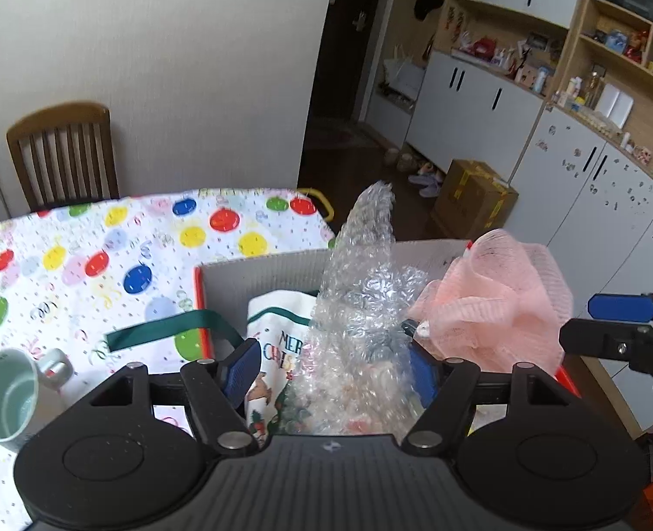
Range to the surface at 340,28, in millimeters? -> 2216 millimeters
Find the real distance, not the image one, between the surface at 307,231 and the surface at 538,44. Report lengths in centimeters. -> 217.1 centimeters
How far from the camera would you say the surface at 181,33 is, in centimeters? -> 74.6 centimeters
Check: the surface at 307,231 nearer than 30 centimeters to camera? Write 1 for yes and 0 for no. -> 0
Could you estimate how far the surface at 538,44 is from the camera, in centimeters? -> 138.4 centimeters
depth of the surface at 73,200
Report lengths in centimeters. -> 87.4 centimeters
